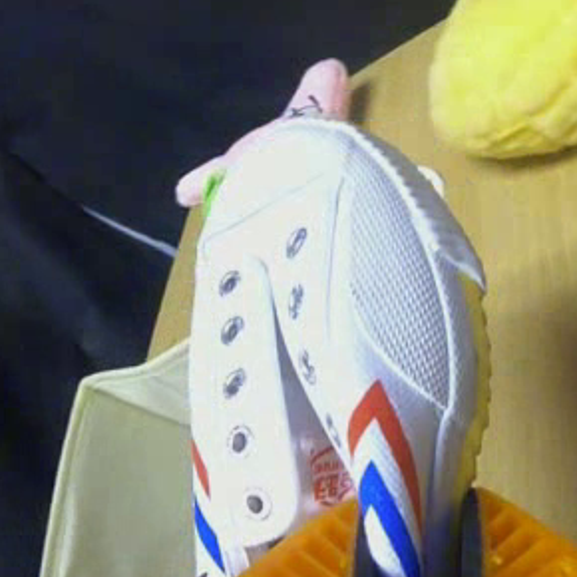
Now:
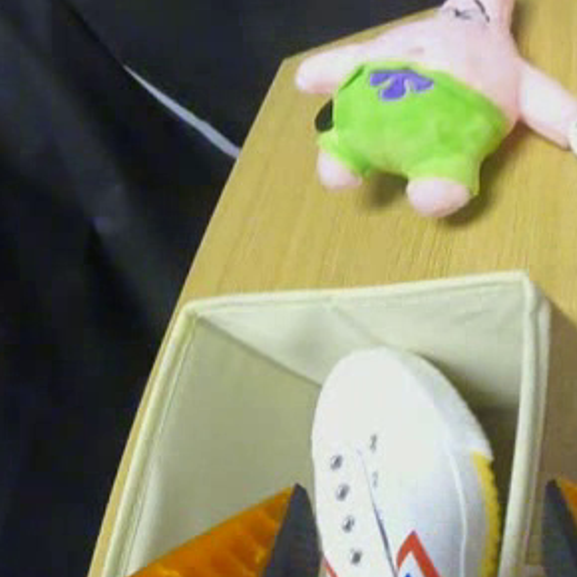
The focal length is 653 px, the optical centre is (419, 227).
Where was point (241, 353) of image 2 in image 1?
[129, 410]
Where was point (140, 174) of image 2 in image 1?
[107, 298]
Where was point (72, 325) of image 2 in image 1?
hidden
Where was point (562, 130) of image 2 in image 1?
hidden
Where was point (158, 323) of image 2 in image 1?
hidden
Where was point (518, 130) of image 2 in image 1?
hidden
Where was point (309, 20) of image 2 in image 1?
[221, 134]
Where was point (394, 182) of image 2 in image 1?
hidden
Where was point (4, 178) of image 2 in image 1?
out of view
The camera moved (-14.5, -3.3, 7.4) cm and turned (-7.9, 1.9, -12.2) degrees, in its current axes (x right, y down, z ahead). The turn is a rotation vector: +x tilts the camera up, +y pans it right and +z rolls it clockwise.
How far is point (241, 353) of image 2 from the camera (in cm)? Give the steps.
Match in image 1: (129, 410)
Lens distortion: too large to triangulate
Estimated depth ≈ 35.8 cm
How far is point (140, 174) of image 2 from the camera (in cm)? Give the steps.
Match in image 1: (107, 298)
Lens distortion: too large to triangulate
Estimated depth ≈ 109.0 cm
